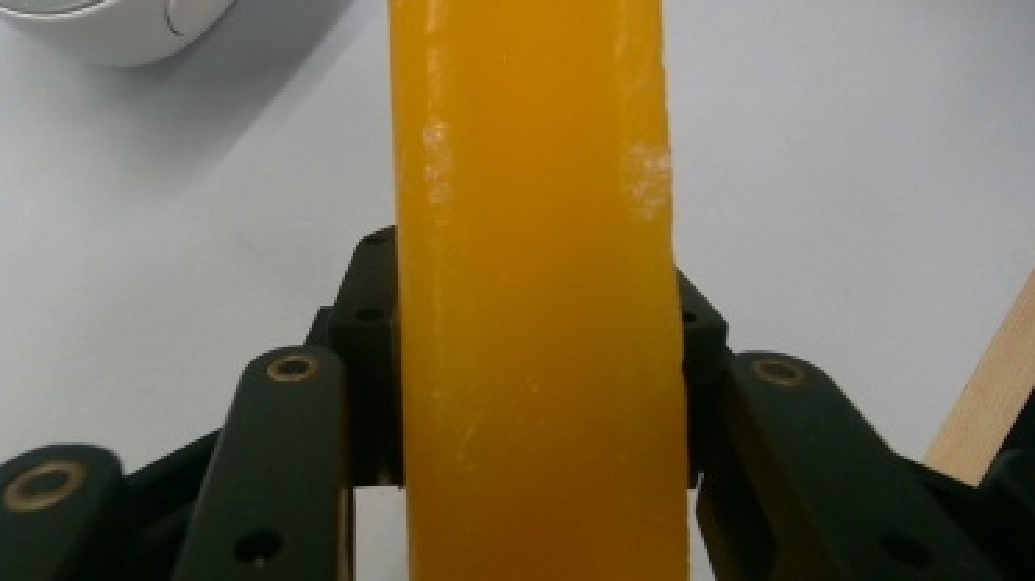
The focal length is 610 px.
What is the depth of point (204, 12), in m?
0.17
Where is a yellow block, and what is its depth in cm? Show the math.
Location: (541, 348)
Edge pixels: (402, 296), (675, 287)
Span in pixels = sqrt((675 - 402)^2 + (296 - 287)^2) = 273 px
True span ≈ 3.4 cm
Distance from the camera = focal length * true span / span in pixels = 610 * 3.4 / 273 = 7.6 cm
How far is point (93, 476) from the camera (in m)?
0.06
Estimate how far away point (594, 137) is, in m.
0.07
